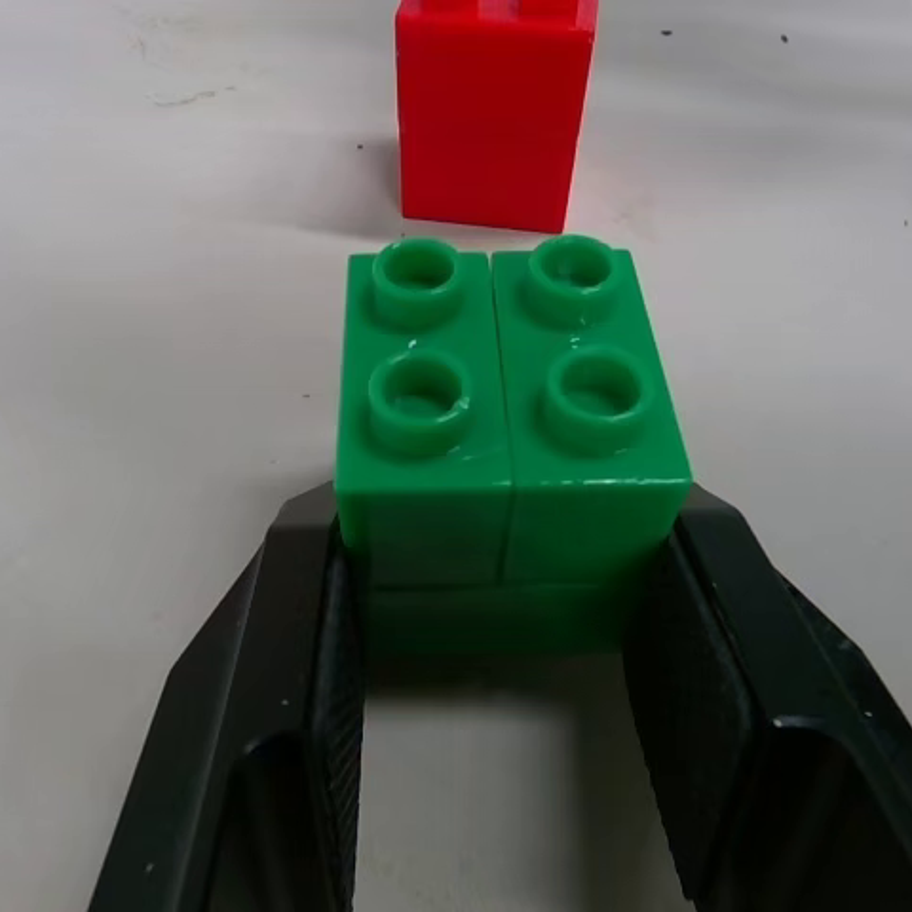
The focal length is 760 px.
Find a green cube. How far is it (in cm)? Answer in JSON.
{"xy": [422, 447], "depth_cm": 7.0}
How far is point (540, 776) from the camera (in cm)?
8.1
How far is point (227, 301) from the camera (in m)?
0.130
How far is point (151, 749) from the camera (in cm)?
6.3
